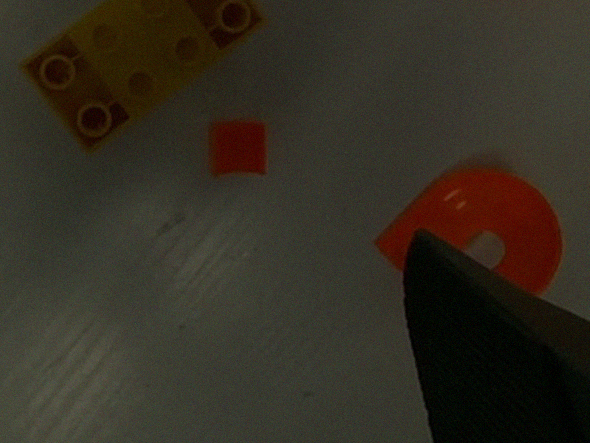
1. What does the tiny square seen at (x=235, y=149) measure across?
Approximately 0.7 inches
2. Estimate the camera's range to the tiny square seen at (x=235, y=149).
Approximately 9.4 inches
